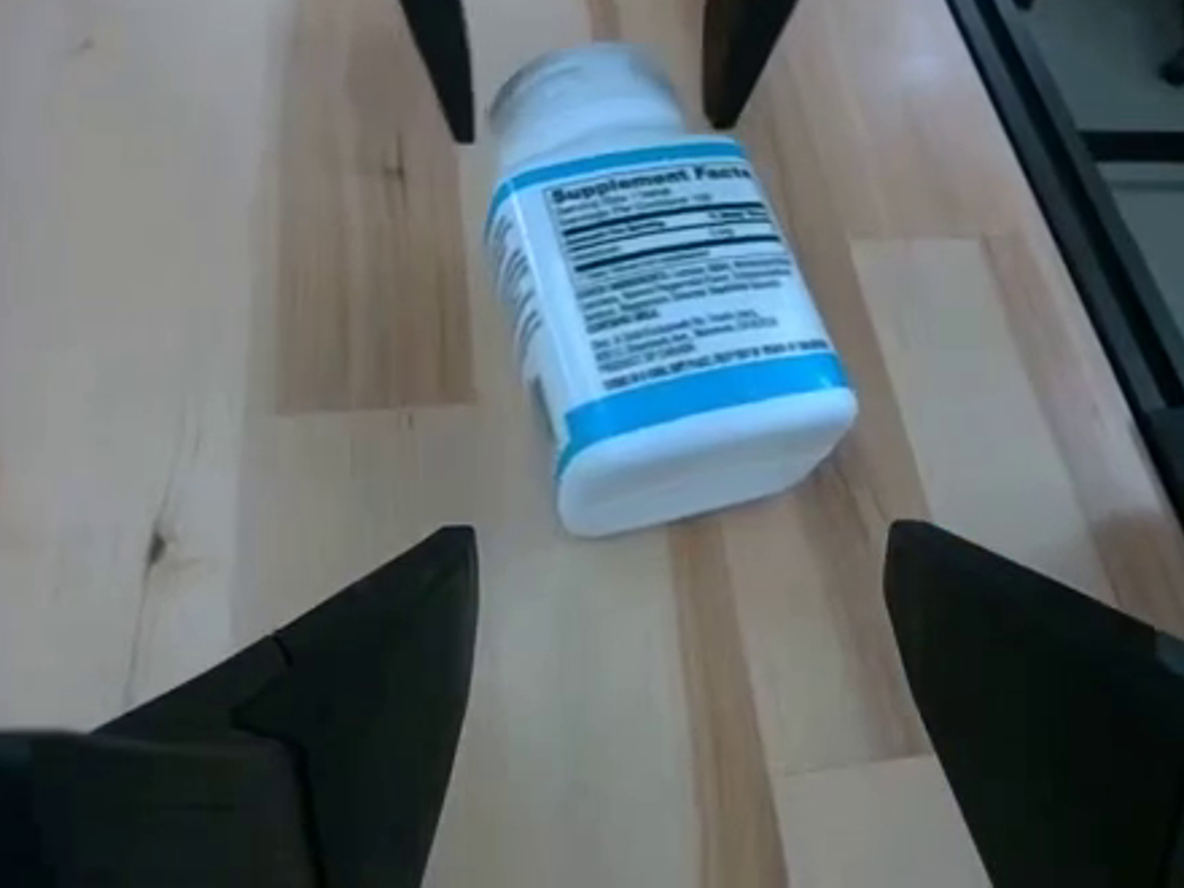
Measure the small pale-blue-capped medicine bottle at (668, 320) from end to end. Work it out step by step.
Real size: about 8.7 cm
Endpoints: (592, 48), (721, 506)
Size in the image = sqrt((721 - 592)^2 + (506 - 48)^2) = 476 px
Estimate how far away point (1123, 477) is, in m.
0.179
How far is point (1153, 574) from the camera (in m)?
0.169
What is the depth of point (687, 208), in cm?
14.7
